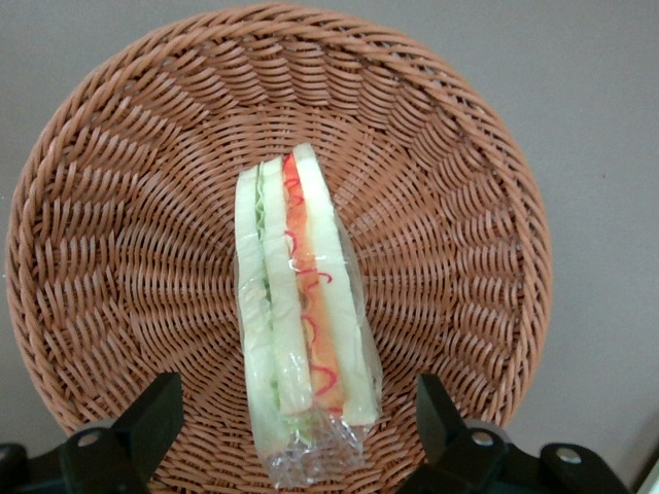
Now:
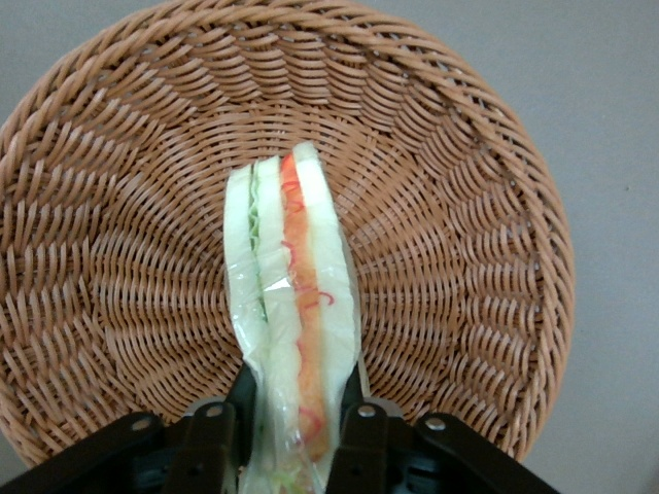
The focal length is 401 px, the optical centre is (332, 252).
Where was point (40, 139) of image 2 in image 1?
[74, 143]
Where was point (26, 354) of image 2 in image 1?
[63, 336]
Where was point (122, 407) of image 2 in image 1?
[146, 384]
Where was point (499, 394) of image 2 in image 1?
[488, 364]
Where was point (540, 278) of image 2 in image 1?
[520, 257]
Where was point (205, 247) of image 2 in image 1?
[219, 237]
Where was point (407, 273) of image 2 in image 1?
[403, 257]
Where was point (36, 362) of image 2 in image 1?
[72, 343]
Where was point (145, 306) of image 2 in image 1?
[166, 292]
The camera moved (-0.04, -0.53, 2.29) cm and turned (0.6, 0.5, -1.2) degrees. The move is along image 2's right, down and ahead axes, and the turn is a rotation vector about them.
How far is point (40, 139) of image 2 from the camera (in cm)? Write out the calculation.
Same point in image 1: (74, 143)
Lens distortion: small
Without the rotation = (74, 143) rotated by (-0.6, -0.5, 1.2) degrees = (72, 141)
Disparity in x = 72 - 40 = 32 px
Pixels from centre = 72 - 332 = -260 px
Depth = (focal length * move right - pixels from centre * move ahead) / disparity = (401 * (-0.04) - (-260) * 2.29) / 32 = (-16.04 - (-595.4)) / 32 = 579.36 / 32 = 18.1 cm
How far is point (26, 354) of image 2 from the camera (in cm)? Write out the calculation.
Same point in image 1: (63, 336)
Lens distortion: small
Without the rotation = (63, 336) rotated by (-0.6, -0.5, 1.2) degrees = (56, 335)
Disparity in x = 56 - 26 = 30 px
Pixels from centre = 56 - 332 = -276 px
Depth = (focal length * move right - pixels from centre * move ahead) / disparity = (401 * (-0.04) - (-276) * 2.29) / 30 = (-16.04 - (-632.04)) / 30 = 616 / 30 = 20.5 cm
